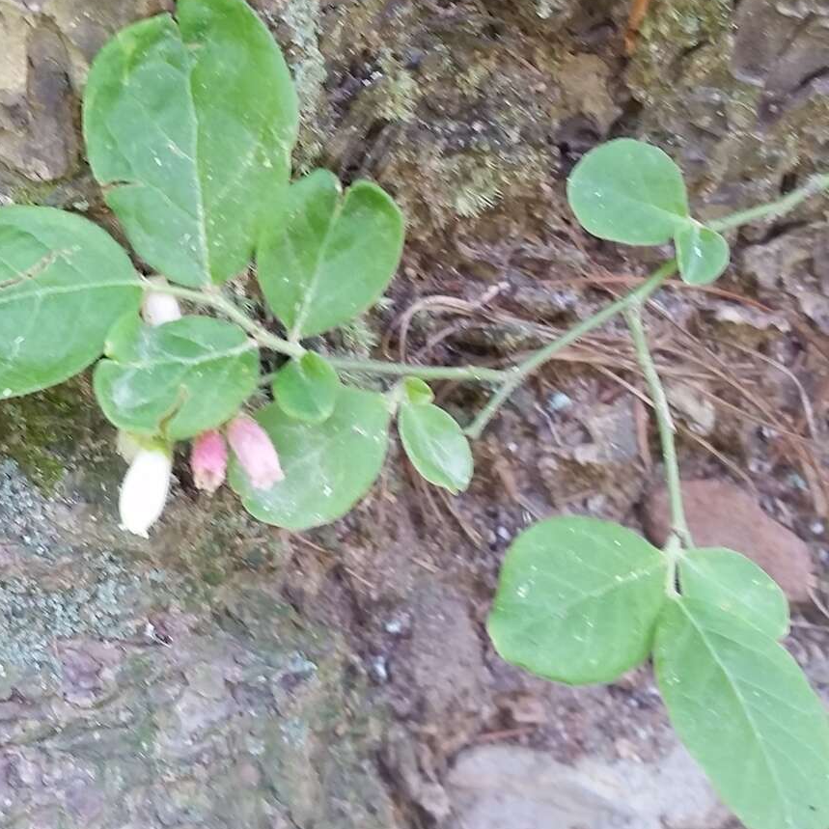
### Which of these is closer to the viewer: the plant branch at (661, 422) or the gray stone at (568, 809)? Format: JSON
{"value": "plant branch"}

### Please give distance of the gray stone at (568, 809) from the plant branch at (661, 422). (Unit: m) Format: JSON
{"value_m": 0.055}

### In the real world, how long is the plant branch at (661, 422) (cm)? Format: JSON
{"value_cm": 2.3}

